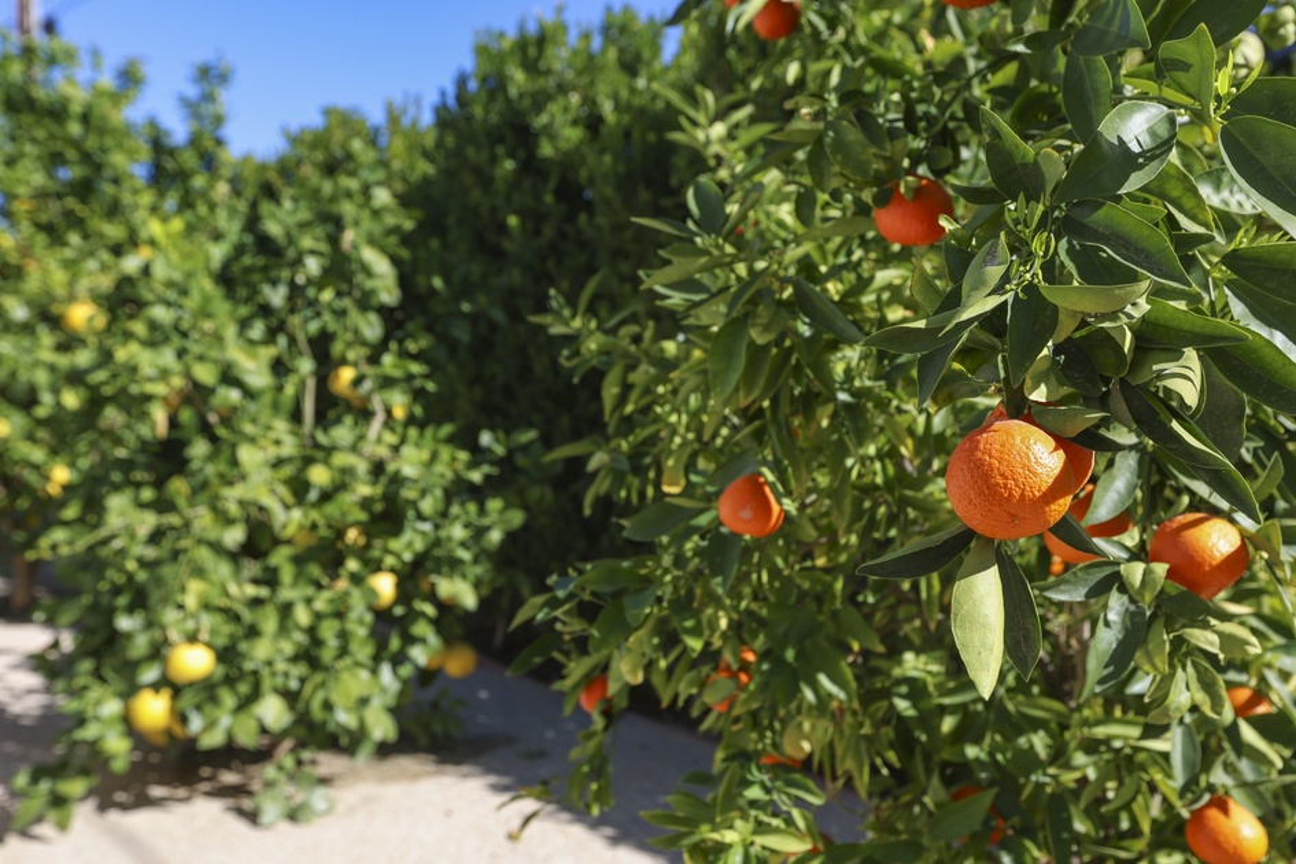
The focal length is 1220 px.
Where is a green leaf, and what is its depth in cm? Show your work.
Pixel: (979, 616)
Endpoints: (977, 538), (984, 698)
Apparent size = √((984 - 977)² + (698 - 538)²) = 160 px
Physical size ≈ 8.8 cm
Distance from the camera = focal length · physical size / apparent size = 1220 · 8.8 / 160 = 67.1 cm
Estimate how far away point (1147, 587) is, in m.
0.856
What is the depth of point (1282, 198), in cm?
69.0
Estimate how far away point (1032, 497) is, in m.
0.669
